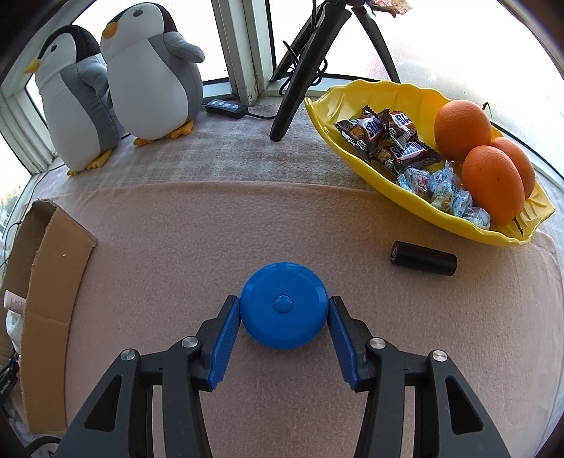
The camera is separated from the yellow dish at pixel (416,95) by 0.18 m.
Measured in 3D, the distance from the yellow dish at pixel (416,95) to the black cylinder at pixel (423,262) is 0.21 m.
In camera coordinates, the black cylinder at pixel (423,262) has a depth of 0.13 m.
